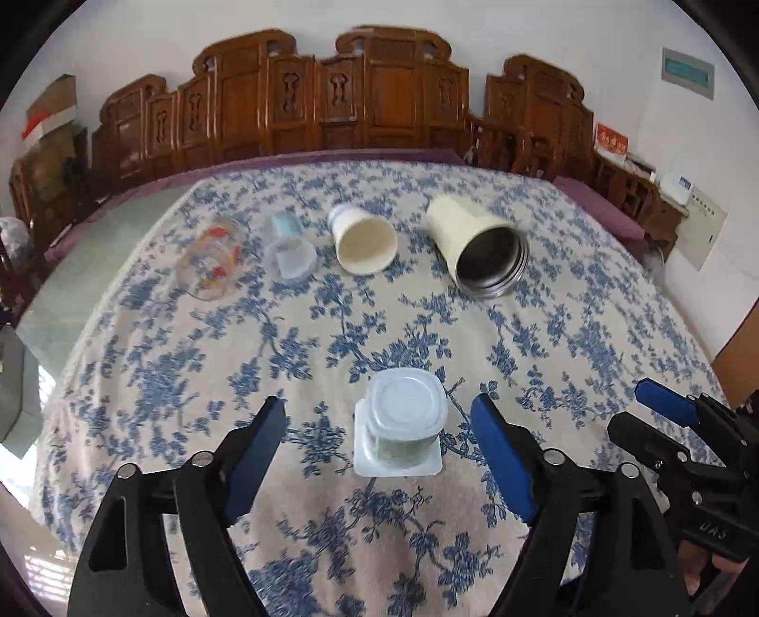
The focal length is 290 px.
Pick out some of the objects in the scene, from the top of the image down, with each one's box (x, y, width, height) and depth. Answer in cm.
purple seat cushion: [45, 149, 419, 115]; 99.1 cm
purple seat cushion: [554, 177, 91, 63]; 84.4 cm
white paper cup: [328, 205, 70, 70]; 31.3 cm
clear plastic cup: [176, 217, 69, 83]; 32.6 cm
white plastic container: [354, 368, 93, 109]; 15.5 cm
white square coaster: [353, 399, 89, 78]; 18.9 cm

